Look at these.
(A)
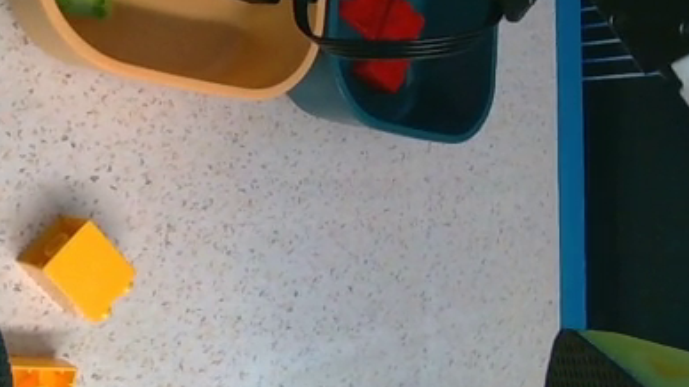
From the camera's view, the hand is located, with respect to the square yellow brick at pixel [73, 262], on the right.
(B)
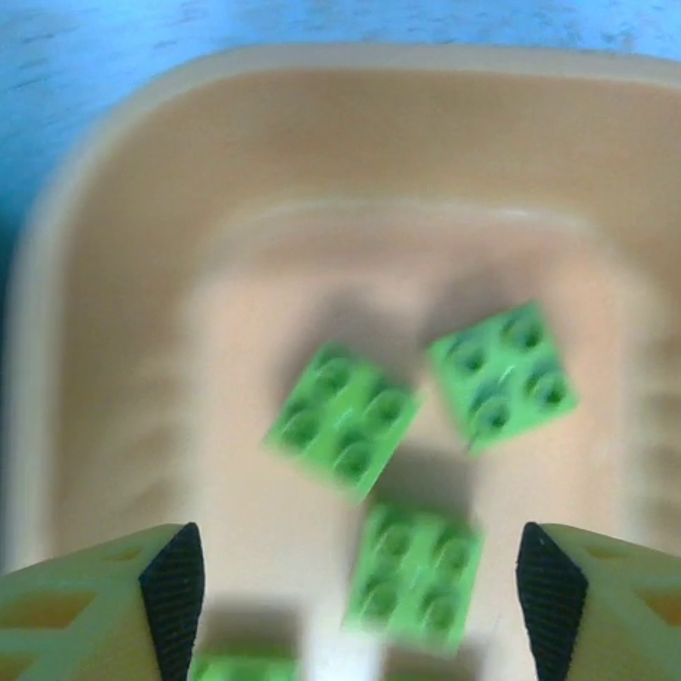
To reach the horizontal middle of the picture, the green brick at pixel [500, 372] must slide left.
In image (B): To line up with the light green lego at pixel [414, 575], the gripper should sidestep right.
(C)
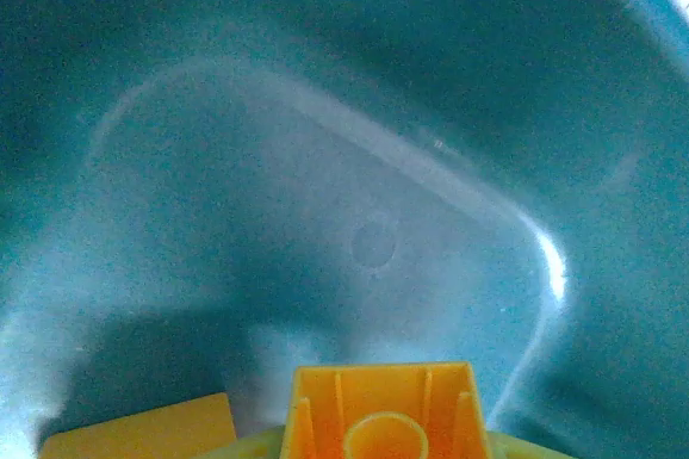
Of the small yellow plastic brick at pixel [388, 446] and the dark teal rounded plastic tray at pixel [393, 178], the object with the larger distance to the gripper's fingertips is the dark teal rounded plastic tray.
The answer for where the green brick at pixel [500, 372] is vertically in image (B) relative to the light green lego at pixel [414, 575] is up.
